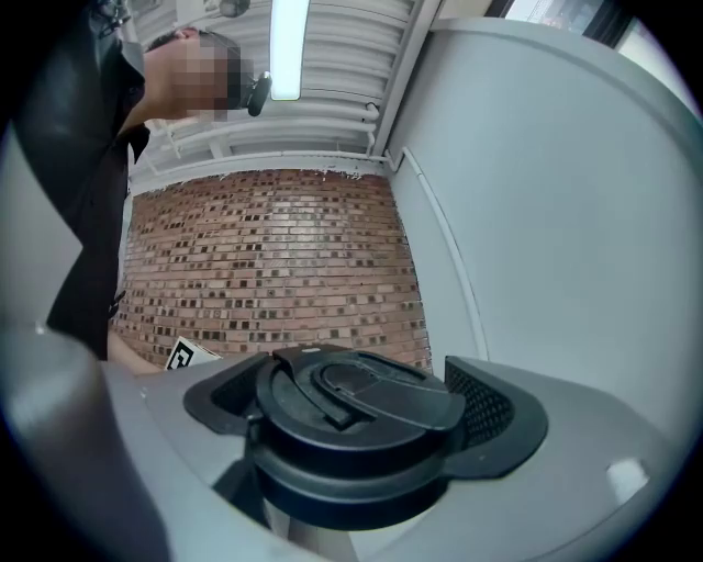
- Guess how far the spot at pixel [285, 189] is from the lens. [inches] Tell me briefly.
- The z-distance from the camera to the spot at pixel [285, 189] is 45.4 in.
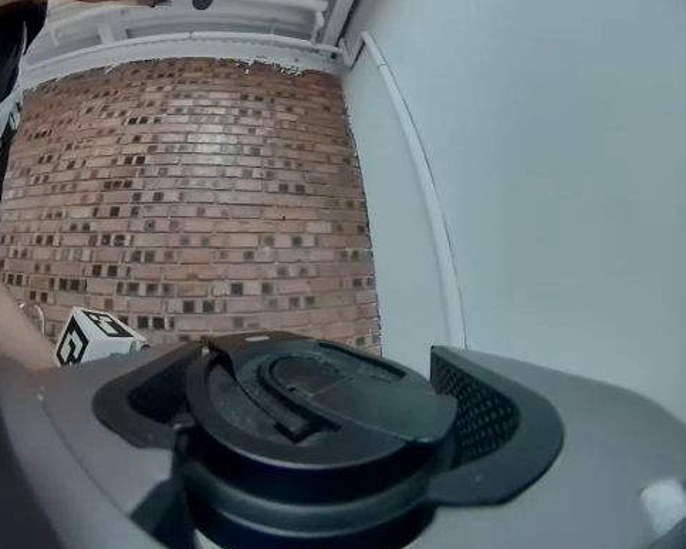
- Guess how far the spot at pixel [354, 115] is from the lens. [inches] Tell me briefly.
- The z-distance from the camera to the spot at pixel [354, 115] is 37.8 in.
